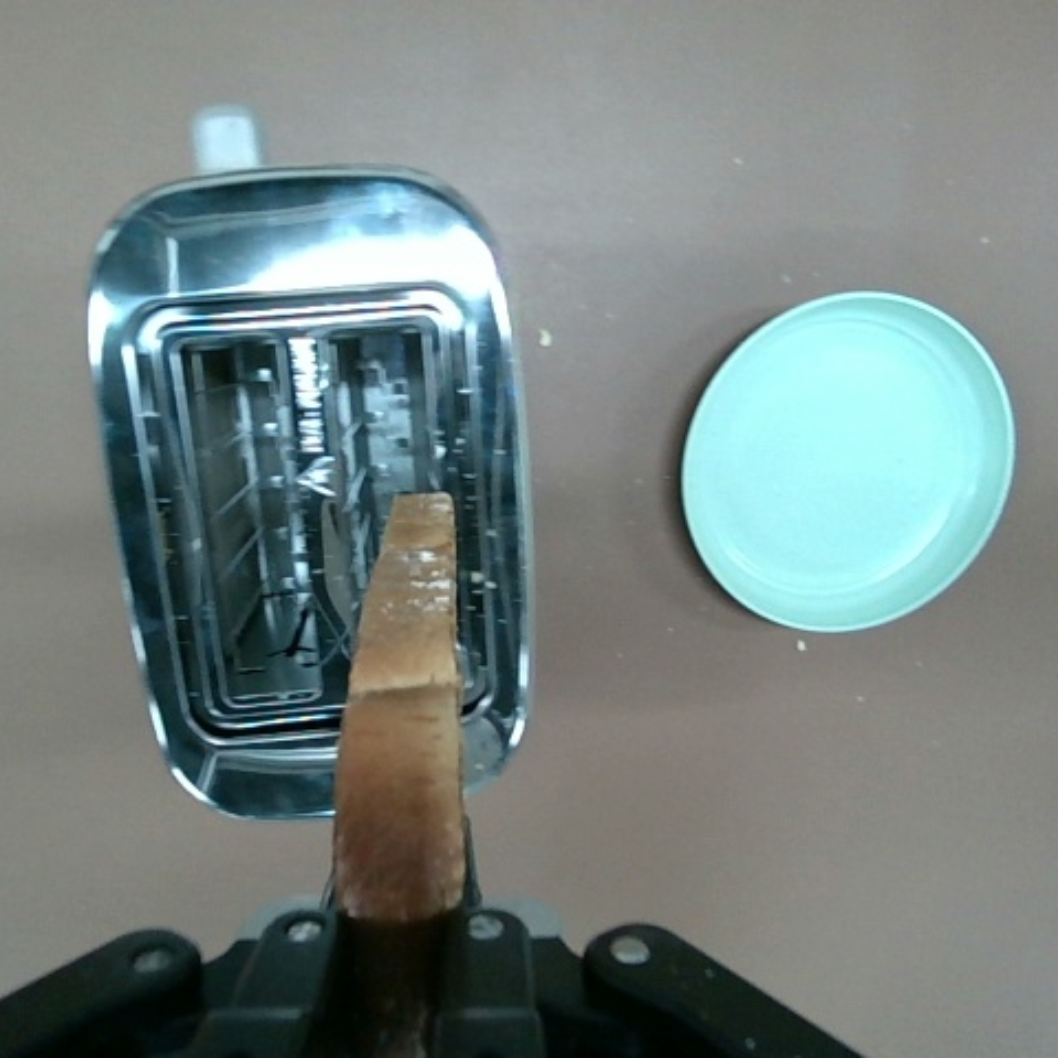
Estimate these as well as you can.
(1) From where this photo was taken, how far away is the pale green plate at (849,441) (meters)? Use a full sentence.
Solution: The estimated depth of the pale green plate at (849,441) from the camera is 0.508 m.
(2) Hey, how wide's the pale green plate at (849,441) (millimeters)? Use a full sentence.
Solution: Measured across, the pale green plate at (849,441) comes to 197 mm.
